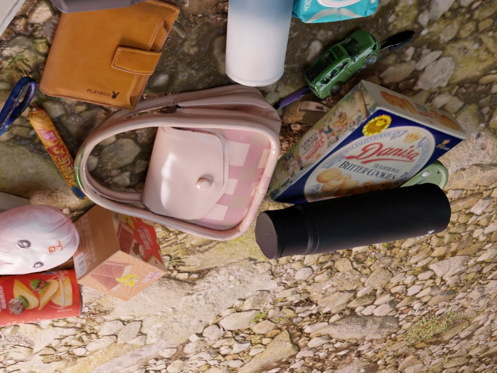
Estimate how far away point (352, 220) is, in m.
0.659
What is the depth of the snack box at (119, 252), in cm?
71.6
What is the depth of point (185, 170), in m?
0.603
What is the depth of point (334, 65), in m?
0.648
